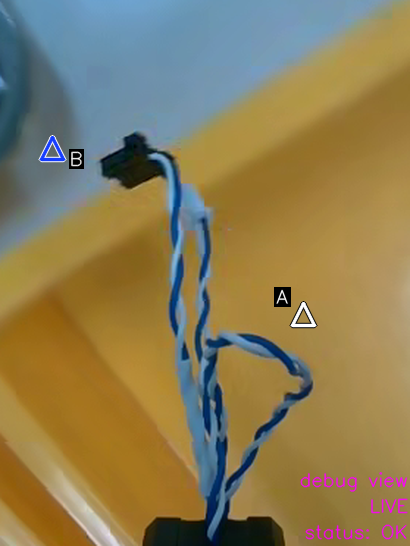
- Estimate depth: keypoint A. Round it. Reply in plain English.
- Roughly 0.26 meters from the viewpoint.
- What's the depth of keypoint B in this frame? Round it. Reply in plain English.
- Somewhere near 0.25 meters.
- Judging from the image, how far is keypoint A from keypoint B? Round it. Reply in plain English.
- I'd say 0.13 meters.
